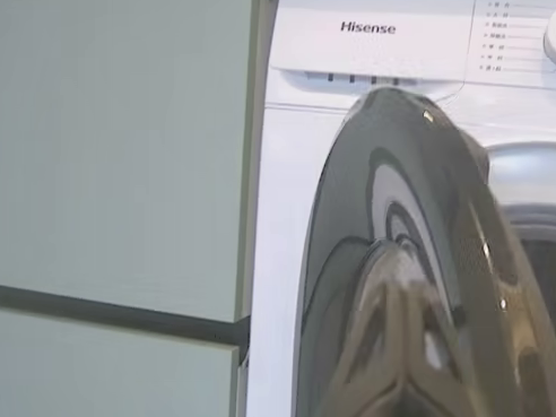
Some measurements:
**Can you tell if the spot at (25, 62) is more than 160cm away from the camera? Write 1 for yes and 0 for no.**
0

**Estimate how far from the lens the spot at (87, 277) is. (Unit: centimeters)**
approximately 71.2cm

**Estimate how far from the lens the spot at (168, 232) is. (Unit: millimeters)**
approximately 659mm

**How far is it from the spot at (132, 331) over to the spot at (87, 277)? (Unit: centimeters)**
approximately 8.2cm

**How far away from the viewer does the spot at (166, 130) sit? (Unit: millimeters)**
approximately 647mm

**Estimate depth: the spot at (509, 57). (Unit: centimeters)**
approximately 49.1cm

